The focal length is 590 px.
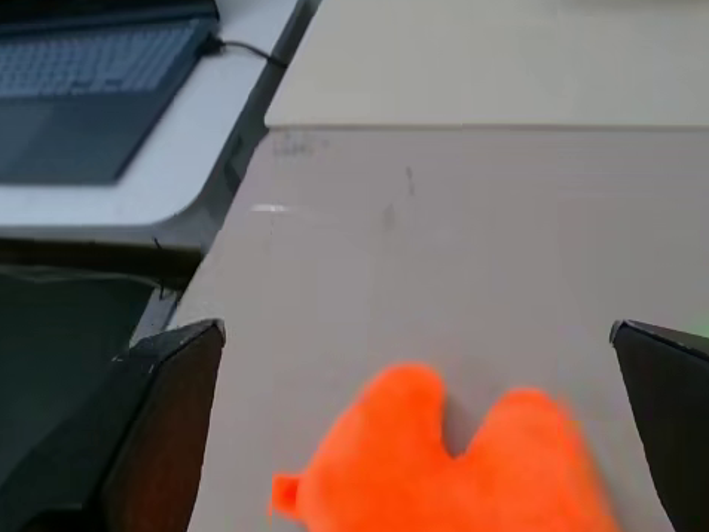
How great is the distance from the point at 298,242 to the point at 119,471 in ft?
0.800

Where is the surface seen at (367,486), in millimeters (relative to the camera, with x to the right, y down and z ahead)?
(4, 69, 180)

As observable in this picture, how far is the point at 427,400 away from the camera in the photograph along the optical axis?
0.198 metres

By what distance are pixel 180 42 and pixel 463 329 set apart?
56.6 centimetres

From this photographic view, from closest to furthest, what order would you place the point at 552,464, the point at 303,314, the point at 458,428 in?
the point at 552,464, the point at 458,428, the point at 303,314

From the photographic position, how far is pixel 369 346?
250 mm

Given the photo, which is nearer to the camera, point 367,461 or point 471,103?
point 367,461

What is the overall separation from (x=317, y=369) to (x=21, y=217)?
41.8cm

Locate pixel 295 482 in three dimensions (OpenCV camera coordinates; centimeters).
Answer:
(-2.1, 7.7, 20.4)

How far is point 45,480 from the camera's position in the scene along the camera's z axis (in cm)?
6.0

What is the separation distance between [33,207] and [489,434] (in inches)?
19.76

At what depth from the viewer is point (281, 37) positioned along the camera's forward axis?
0.631m

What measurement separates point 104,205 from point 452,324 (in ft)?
1.260

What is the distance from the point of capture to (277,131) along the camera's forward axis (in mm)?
373

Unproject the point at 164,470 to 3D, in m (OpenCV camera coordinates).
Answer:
(-0.024, 0.026, 0.074)

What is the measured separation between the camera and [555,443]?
0.177m

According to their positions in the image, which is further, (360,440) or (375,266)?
(375,266)

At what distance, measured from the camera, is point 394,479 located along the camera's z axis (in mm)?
180

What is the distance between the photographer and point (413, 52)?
392 millimetres

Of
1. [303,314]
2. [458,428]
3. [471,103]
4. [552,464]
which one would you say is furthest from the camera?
[471,103]

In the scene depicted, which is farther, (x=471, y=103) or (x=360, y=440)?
(x=471, y=103)

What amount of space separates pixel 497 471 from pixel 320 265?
14.4cm

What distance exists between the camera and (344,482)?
0.598 ft
